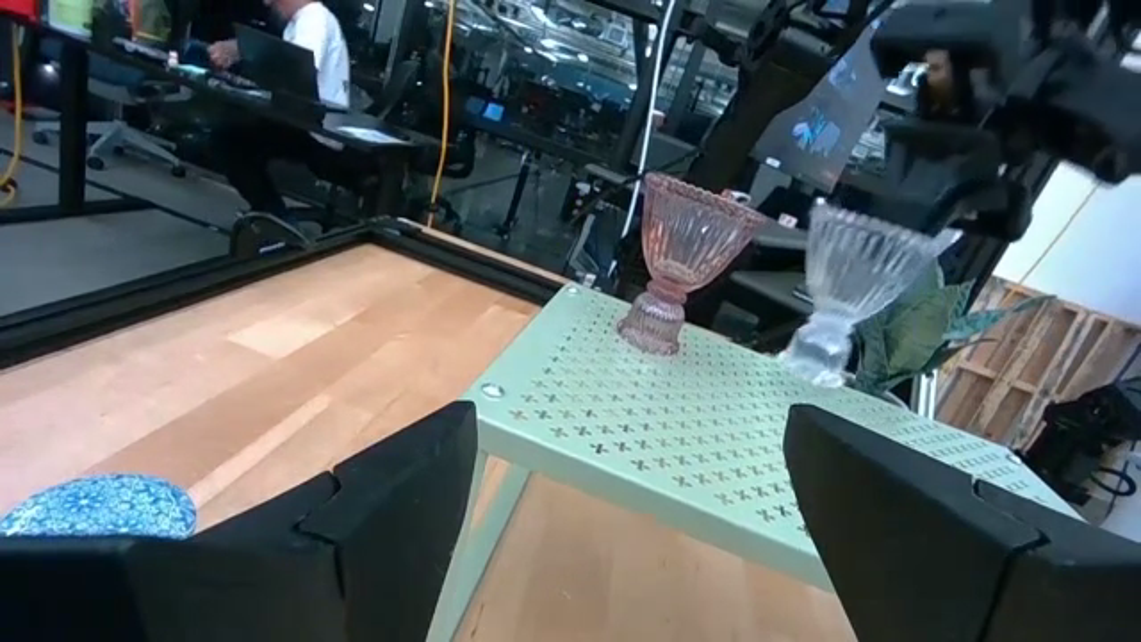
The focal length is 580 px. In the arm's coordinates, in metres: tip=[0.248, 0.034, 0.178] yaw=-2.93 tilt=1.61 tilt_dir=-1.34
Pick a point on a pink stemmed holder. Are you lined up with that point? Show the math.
Pink stemmed holder: pixel (687, 252)
Going straight down, the gripper lands: below the picture
Error right in the picture ≈ 0.045 m
Error up in the picture ≈ 0.198 m
Picture right, in the arm's axes = (cos(yaw), sin(yaw)) = (cos(-2.93), sin(-2.93)) = (-0.978, -0.210)
Picture up, in the arm's axes = (-sin(yaw), cos(yaw)) = (0.210, -0.978)
Move = error right × picture right + error up × picture up = 0.045 × (-0.978, -0.210) + 0.198 × (0.210, -0.978) = (-0.002, -0.203) m
Target = tip + move = (0.248, 0.034) + (-0.002, -0.203) = (0.246, -0.169) m
Distance to move = √((-0.002)² + (-0.203)²) = 0.203 m
Lined up (within 0.02 m)? 0.203 ≥ 0.02, so no
